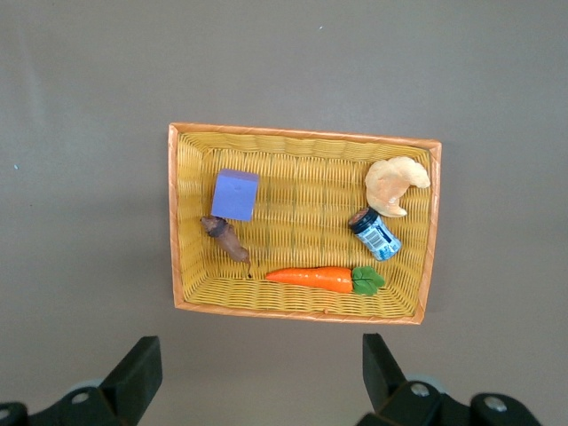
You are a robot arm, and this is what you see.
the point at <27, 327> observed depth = 60.4 cm
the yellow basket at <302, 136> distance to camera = 48.7 cm
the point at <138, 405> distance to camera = 12.5 cm
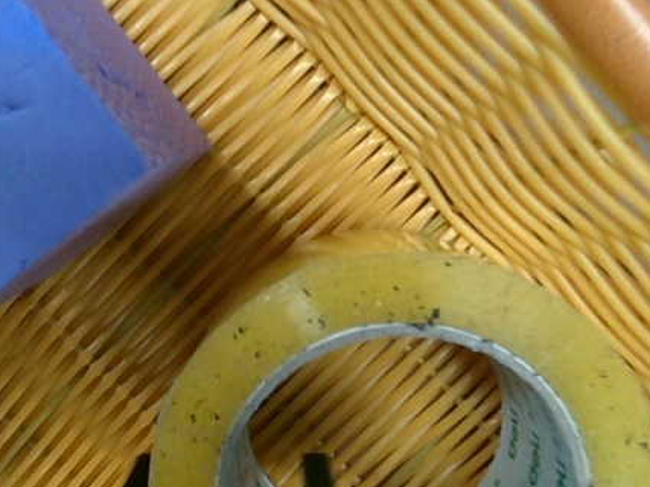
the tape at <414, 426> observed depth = 17.6 cm
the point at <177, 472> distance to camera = 12.5 cm
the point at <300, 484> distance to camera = 17.6 cm
